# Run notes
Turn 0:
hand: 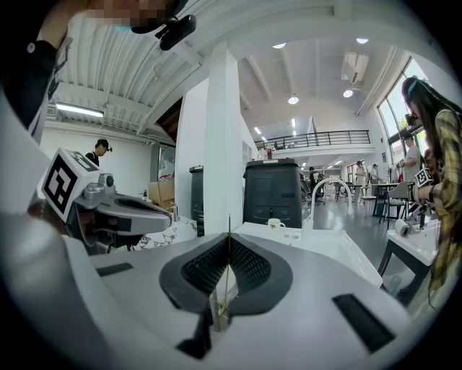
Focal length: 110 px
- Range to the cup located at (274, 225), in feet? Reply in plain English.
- From the viewpoint of this photo, the cup located at (274, 225) is 2.0 feet away.
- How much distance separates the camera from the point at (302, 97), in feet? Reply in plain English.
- The image puts the point at (302, 97) at a depth of 13.4 feet.
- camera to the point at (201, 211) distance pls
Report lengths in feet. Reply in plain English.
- Along the camera's viewing axis, the point at (201, 211) is 4.2 feet out.
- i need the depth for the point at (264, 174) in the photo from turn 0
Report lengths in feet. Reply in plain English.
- The range from the camera to the point at (264, 174) in the photo from turn 0 is 3.2 feet.
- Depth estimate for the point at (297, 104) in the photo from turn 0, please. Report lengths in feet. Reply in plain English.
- Along the camera's viewing axis, the point at (297, 104) in the photo from turn 0 is 14.3 feet out.
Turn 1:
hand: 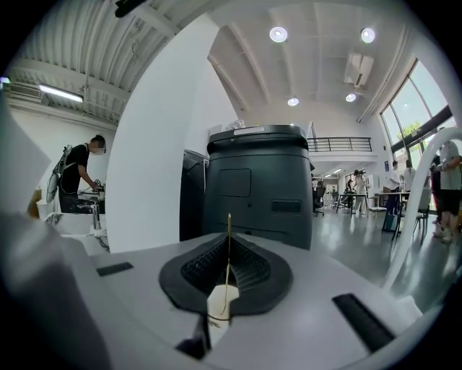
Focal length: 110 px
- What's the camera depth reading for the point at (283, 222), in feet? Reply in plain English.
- Measured from the camera, the point at (283, 222) is 1.3 feet away.
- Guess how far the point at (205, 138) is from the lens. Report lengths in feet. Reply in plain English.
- The camera sees the point at (205, 138) at a depth of 5.8 feet.
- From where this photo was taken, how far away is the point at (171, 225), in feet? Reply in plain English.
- The point at (171, 225) lies at roughly 1.1 feet from the camera.
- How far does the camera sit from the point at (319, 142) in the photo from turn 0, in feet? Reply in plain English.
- The distance from the camera to the point at (319, 142) in the photo from turn 0 comes out to 14.5 feet.
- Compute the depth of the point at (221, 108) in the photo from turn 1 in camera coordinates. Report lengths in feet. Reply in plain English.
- Relative to the camera, the point at (221, 108) in the photo from turn 1 sits at a depth of 7.2 feet.
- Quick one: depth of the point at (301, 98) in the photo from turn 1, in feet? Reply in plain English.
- From the lens, the point at (301, 98) in the photo from turn 1 is about 12.6 feet away.
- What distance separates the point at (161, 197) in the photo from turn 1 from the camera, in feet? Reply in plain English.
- The point at (161, 197) in the photo from turn 1 lies at roughly 1.1 feet from the camera.
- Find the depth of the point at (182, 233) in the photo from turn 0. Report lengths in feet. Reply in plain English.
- The distance from the camera to the point at (182, 233) in the photo from turn 0 comes out to 2.4 feet.
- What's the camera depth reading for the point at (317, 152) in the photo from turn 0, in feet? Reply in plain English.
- The image puts the point at (317, 152) in the photo from turn 0 at a depth of 14.5 feet.
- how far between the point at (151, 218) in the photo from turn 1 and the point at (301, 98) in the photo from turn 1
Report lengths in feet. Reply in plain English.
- Straight-line distance, the point at (151, 218) in the photo from turn 1 to the point at (301, 98) in the photo from turn 1: 21.1 feet.
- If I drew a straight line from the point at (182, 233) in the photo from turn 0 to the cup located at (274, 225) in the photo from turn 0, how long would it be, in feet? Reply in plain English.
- The straight-line distance between the point at (182, 233) in the photo from turn 0 and the cup located at (274, 225) in the photo from turn 0 is 2.1 feet.
